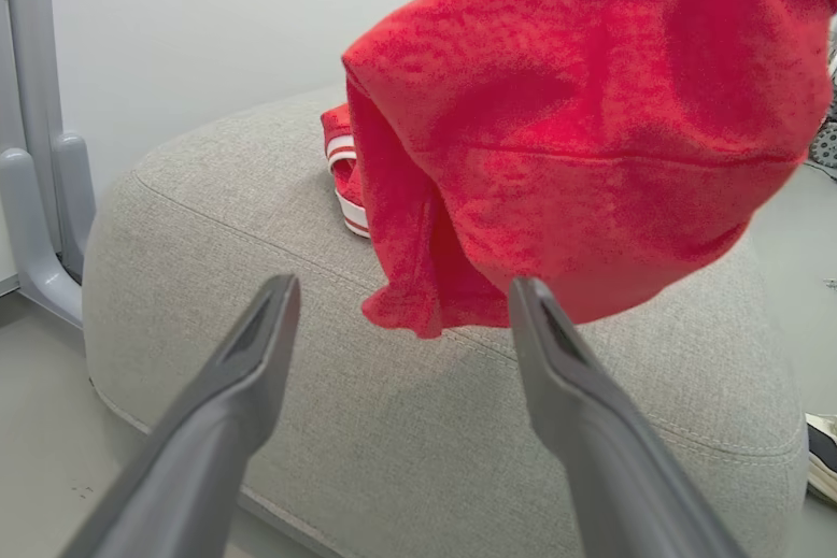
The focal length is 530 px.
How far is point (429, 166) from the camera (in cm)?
16.3
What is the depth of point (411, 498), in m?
0.342
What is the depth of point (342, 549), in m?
0.401
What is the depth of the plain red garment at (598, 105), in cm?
13.8
